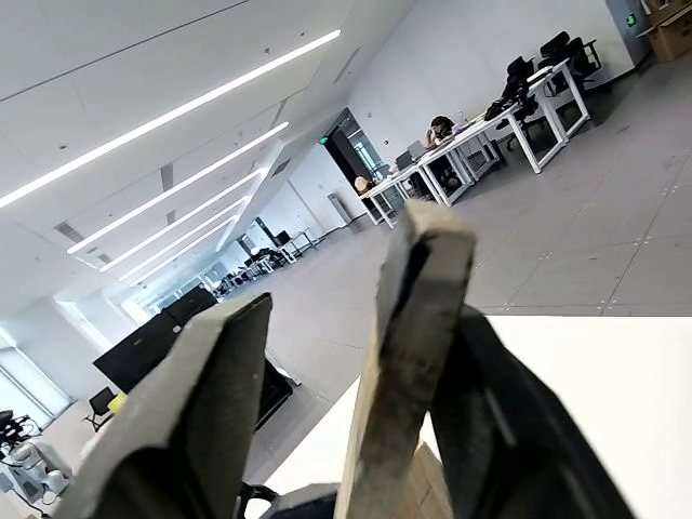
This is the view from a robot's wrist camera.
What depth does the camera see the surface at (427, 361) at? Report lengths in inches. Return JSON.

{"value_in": 2.6}

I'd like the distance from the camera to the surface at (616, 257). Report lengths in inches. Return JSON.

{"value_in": 63.4}

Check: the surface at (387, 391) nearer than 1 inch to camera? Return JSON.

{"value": false}

